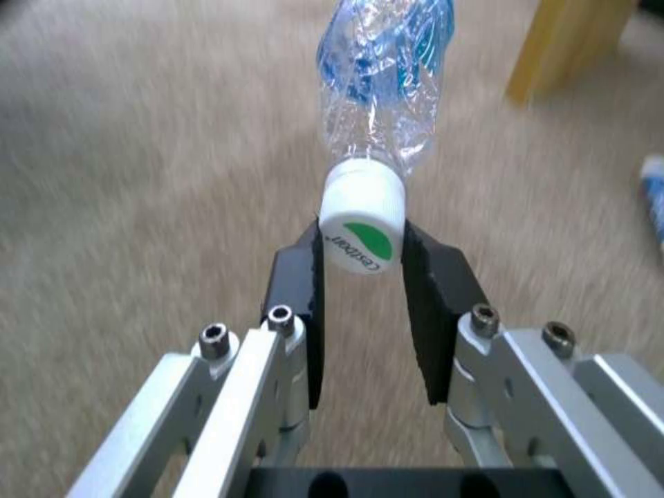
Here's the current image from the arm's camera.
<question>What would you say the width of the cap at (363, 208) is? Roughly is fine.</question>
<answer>0.03 meters</answer>
